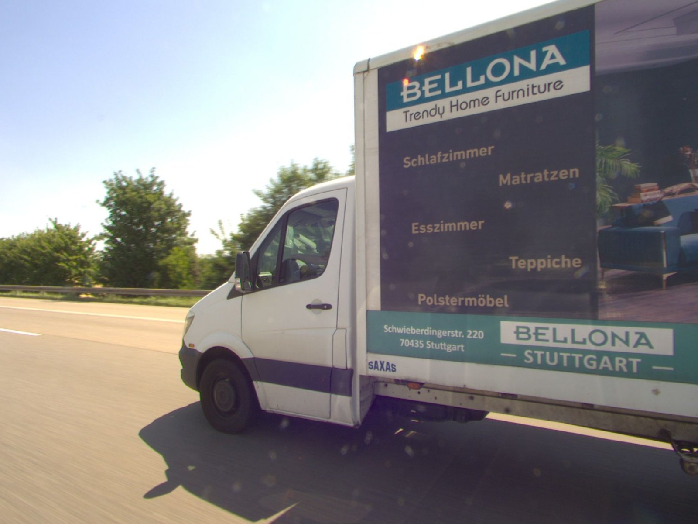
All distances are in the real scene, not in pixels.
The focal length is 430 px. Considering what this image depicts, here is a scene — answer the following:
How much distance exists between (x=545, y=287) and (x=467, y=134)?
103cm

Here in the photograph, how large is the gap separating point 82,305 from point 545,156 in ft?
74.9

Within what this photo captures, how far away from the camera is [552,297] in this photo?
246 centimetres

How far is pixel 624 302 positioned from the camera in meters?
2.27

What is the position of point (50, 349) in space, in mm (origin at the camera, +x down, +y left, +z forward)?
(1701, 6019, 8611)

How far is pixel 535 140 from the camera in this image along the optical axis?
8.25ft

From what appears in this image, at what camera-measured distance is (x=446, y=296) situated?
9.72 feet

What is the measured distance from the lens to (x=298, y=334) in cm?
361

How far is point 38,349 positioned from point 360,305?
8.48 meters

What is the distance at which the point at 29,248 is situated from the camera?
3503 centimetres

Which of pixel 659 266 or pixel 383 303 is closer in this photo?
pixel 659 266

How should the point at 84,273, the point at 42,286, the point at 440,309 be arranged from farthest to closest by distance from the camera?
the point at 84,273 > the point at 42,286 > the point at 440,309

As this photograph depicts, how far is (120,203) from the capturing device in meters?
27.6

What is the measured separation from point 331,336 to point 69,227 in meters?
38.7

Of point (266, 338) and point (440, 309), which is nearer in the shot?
point (440, 309)

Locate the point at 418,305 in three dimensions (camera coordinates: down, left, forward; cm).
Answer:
(30, -49, 304)

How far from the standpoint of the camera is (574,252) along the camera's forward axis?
241 centimetres

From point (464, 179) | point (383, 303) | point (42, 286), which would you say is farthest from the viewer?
point (42, 286)

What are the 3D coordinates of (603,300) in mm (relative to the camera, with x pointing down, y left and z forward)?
(203, -1385, 2323)

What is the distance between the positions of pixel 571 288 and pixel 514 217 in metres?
0.50

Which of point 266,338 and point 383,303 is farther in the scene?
point 266,338

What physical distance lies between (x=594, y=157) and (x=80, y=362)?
8108 mm

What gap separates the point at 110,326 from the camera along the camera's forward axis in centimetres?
1244
